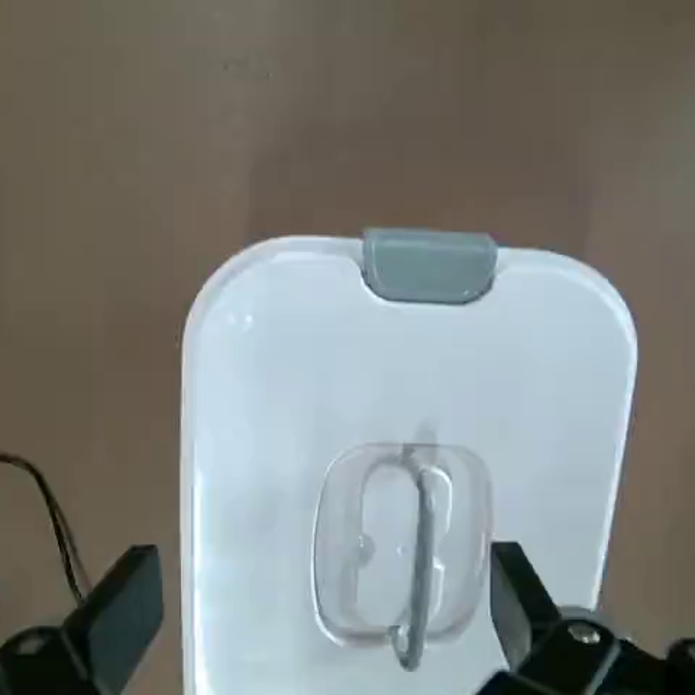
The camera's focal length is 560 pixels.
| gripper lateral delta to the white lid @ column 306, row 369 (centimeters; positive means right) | -2 |
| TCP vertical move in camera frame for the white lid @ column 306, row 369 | up |
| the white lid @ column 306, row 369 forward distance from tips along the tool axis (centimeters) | 12 |
